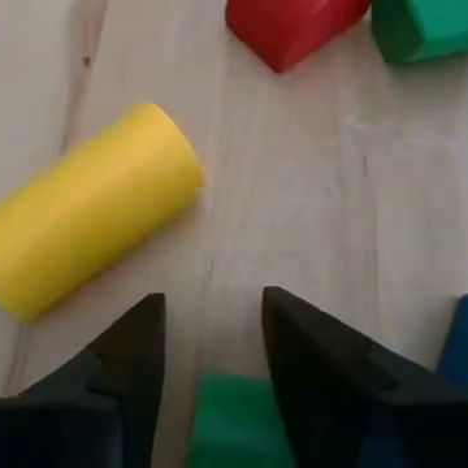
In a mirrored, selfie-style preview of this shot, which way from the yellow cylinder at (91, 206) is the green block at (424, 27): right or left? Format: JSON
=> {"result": "left"}
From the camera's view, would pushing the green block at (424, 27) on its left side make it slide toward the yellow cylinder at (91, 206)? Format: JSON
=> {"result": "no"}
